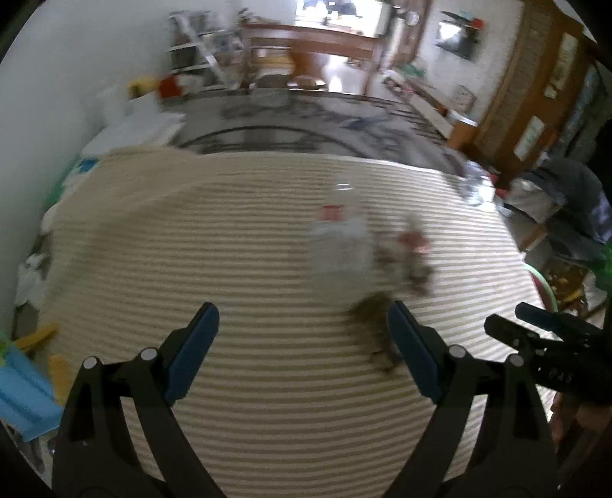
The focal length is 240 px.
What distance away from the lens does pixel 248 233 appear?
10.53 inches

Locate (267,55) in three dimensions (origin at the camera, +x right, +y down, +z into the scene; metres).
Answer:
(-0.109, -0.534, 0.524)

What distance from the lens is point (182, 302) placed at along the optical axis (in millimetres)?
210

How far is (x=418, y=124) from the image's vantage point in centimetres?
53.8

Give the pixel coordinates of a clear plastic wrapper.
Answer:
(339, 245)

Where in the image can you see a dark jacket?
(574, 207)

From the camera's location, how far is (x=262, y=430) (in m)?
0.152

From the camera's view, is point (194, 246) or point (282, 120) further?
point (282, 120)

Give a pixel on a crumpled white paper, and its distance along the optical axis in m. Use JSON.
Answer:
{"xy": [476, 184], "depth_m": 0.320}

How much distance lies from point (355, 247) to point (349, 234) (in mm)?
15

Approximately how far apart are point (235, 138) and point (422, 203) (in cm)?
34.0

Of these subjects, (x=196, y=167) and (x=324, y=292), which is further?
(x=196, y=167)

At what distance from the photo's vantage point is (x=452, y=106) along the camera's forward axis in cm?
207.5

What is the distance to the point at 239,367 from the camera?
18.4 cm

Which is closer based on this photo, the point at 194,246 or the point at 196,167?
the point at 194,246

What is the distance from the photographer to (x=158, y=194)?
0.270m

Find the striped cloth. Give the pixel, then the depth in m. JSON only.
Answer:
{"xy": [249, 268], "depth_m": 0.242}

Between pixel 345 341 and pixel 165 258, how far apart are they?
0.703ft

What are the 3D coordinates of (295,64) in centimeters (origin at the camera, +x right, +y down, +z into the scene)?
(-2.8, -52.0, 55.7)

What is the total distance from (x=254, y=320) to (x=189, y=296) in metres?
0.072

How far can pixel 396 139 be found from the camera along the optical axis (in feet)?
1.496
